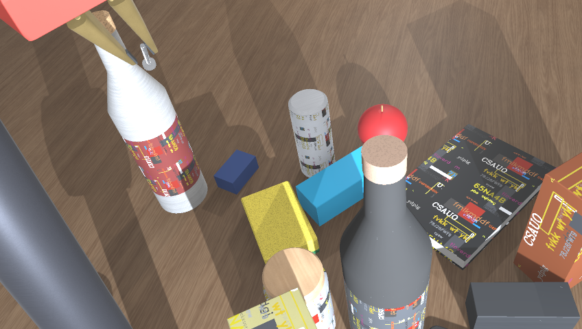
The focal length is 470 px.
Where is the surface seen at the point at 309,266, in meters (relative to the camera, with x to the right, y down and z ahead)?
(0.019, 0.101, 0.467)

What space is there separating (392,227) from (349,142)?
40.8 centimetres

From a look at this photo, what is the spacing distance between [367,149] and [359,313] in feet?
0.599

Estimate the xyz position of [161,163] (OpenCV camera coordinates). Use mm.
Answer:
(-171, -1, 621)

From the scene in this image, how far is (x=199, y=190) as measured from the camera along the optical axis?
27.28 inches

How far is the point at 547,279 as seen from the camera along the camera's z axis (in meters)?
0.519

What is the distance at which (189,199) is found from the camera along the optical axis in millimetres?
684

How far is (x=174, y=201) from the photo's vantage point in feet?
2.222

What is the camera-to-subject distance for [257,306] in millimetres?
394

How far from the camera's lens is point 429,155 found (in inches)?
27.60

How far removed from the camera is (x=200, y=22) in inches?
42.62

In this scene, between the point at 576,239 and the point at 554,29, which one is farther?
the point at 554,29

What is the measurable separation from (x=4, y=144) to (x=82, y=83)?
2.723ft

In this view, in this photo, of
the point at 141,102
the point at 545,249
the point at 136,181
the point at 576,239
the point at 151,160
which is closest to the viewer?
the point at 576,239

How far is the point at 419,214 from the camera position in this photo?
0.606m

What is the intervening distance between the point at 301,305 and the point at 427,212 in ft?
0.922

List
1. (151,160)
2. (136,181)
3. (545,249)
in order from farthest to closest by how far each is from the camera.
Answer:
(136,181)
(151,160)
(545,249)

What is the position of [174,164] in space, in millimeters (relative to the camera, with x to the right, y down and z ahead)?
(-157, 0, 632)

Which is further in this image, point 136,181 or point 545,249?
point 136,181

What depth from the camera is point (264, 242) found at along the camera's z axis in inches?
23.69

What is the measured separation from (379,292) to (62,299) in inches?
9.00

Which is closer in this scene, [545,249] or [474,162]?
[545,249]

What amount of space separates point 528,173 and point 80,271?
1.851ft
